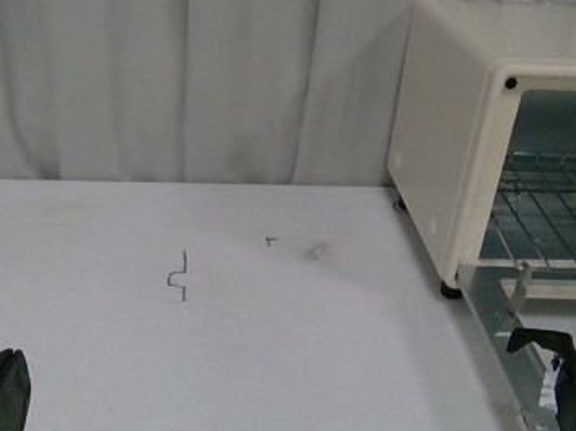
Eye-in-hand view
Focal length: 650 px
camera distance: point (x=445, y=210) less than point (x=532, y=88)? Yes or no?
no
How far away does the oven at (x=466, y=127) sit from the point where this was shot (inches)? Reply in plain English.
About 18 in from the camera.
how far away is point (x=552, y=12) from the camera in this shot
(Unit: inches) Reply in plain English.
Maybe 21 in.
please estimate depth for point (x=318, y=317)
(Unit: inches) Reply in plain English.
Maybe 20 in.
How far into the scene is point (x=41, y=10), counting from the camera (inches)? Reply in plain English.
Roughly 22 in.
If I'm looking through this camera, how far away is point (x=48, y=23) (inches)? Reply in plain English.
Maybe 22 in.
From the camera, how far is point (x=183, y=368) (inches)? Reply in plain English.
It's 18 in away.
